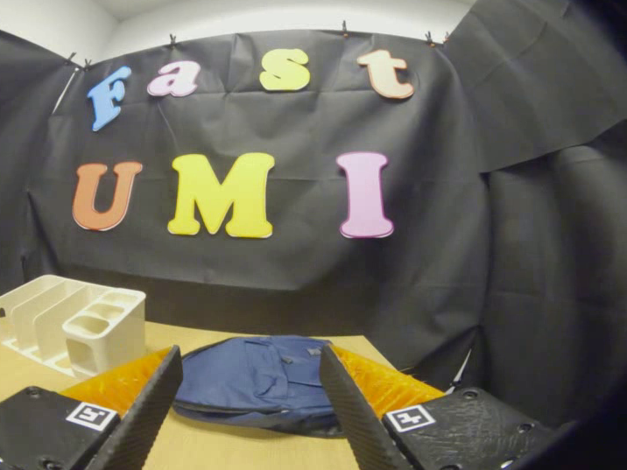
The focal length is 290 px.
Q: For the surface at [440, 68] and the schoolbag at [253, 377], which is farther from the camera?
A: The surface at [440, 68]
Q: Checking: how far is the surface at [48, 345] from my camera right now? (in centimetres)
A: 36.0 centimetres
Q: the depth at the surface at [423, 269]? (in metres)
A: 0.927 metres
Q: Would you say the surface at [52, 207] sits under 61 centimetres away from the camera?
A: No
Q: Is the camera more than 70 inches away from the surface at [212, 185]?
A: No
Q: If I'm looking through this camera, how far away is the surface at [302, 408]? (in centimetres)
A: 38.2 centimetres
